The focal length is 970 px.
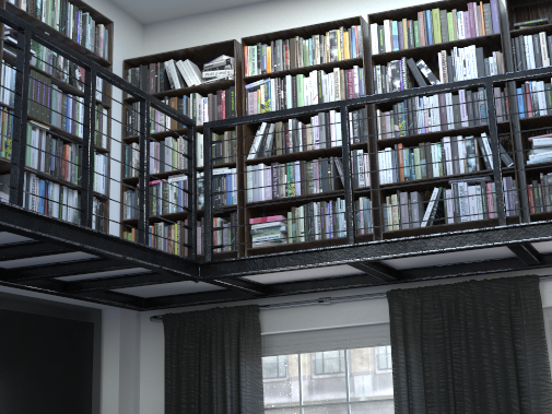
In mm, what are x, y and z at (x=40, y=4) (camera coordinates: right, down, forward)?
(-1330, -1154, 5626)

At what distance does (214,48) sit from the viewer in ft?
21.9

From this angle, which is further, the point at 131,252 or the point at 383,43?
the point at 383,43

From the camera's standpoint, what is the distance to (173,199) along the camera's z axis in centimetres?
649

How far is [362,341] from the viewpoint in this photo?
620 cm

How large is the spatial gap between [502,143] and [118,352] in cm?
279

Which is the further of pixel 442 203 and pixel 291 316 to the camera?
pixel 291 316

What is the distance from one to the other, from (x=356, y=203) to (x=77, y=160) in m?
1.68

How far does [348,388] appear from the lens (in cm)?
619

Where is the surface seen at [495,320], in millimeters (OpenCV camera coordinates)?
(1295, 673, 5674)

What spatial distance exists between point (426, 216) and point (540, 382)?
116 centimetres

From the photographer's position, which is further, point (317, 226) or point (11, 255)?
point (317, 226)

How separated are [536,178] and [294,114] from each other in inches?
61.4

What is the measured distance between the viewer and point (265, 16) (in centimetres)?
683

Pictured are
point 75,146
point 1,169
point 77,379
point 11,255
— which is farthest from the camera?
point 77,379

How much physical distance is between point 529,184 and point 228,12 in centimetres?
257

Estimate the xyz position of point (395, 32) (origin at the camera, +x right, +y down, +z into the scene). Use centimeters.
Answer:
(76, -112, 611)

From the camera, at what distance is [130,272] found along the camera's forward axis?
5.68 m

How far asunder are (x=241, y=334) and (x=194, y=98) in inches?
63.2

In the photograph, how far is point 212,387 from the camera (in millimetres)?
6328

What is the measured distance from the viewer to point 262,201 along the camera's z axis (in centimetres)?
622

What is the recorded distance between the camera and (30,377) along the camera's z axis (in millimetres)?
5795

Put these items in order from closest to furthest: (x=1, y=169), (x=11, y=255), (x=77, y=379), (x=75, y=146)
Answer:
(x=11, y=255), (x=1, y=169), (x=75, y=146), (x=77, y=379)
